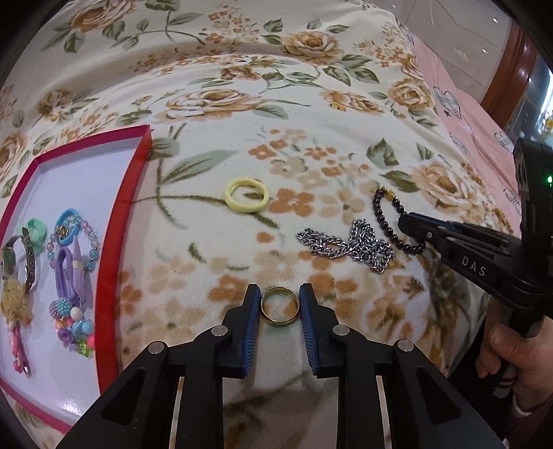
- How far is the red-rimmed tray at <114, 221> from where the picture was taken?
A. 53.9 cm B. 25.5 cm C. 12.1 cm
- C
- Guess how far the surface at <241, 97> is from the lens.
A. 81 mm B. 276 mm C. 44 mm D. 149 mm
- B
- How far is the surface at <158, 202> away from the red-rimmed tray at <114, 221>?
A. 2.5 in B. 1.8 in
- B
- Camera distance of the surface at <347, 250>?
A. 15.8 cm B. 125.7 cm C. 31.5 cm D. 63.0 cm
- A
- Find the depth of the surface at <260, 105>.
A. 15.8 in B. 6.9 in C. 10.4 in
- C
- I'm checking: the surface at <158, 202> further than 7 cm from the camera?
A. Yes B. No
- A
